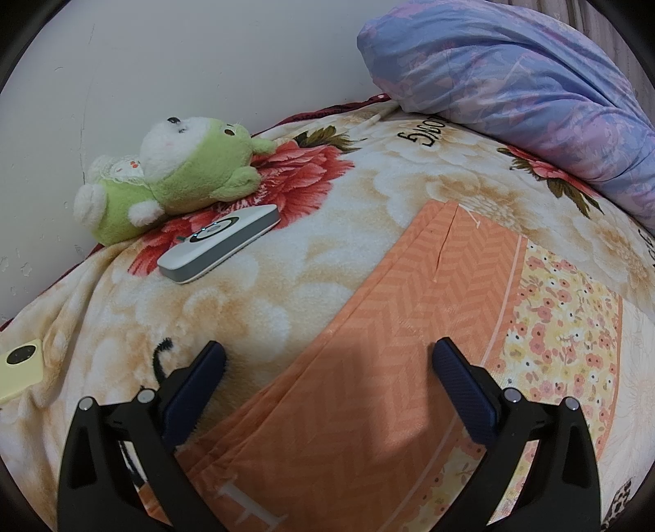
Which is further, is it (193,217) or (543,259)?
(193,217)

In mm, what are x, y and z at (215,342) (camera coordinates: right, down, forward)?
(-49, 30, 99)

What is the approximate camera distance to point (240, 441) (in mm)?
77

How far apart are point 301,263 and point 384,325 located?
0.196 ft

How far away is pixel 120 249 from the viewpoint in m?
0.201

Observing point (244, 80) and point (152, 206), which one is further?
point (244, 80)

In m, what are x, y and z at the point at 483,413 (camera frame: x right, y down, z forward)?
(0.051, 0.046, 0.062)

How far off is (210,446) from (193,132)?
0.257 m

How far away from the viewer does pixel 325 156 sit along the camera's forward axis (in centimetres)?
27.5

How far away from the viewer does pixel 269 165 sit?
0.294 metres

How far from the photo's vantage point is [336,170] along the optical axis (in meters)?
0.237

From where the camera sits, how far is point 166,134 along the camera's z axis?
185 millimetres

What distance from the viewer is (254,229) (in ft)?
0.562

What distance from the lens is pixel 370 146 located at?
276 mm

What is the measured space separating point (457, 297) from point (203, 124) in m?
0.274

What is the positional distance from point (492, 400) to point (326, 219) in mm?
149

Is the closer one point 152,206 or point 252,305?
point 252,305

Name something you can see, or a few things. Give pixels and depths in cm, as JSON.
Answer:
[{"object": "orange cloth", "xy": [369, 348], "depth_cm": 10.4}]
